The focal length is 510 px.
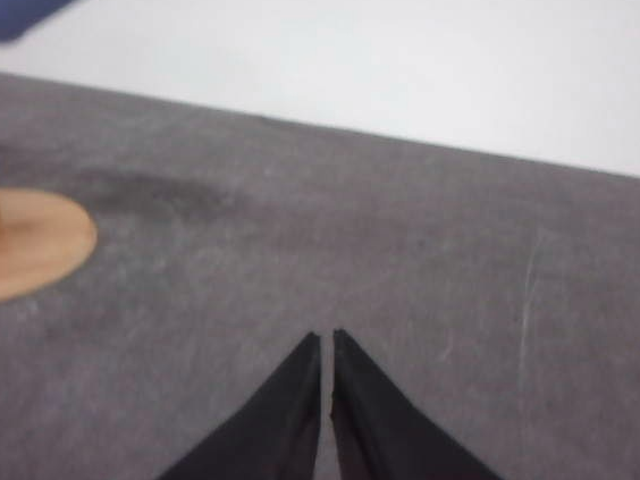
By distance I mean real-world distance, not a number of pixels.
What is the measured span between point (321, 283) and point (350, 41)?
404 millimetres

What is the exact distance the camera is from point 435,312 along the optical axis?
0.374 meters

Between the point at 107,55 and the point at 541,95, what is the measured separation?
601 millimetres

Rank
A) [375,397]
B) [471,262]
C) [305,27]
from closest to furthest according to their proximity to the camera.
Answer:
[375,397], [471,262], [305,27]

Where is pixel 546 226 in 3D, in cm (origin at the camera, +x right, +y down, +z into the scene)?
(23.0, -1.4, 51.9)

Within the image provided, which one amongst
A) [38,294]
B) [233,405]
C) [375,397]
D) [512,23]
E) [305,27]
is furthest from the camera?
[305,27]

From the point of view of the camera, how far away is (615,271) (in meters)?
0.455

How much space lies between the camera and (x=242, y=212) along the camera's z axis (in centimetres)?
47.3

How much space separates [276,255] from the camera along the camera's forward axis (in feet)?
1.363

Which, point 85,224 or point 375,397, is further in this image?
point 85,224

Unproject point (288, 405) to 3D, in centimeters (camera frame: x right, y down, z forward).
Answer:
(-0.5, 2.9, 8.9)

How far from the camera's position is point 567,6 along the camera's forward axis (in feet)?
1.960

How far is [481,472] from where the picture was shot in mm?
71

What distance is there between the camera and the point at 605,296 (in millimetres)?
417

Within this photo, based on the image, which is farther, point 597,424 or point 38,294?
point 38,294

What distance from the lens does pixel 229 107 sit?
73.8cm

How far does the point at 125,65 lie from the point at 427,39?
42.7cm

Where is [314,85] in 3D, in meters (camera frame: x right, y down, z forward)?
(-0.007, -0.212, 0.700)

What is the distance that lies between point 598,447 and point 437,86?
0.497m

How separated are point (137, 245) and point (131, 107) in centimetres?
36.4

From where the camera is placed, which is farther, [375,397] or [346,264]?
[346,264]

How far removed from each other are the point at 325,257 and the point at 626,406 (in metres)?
0.229

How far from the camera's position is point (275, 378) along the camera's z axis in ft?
0.330
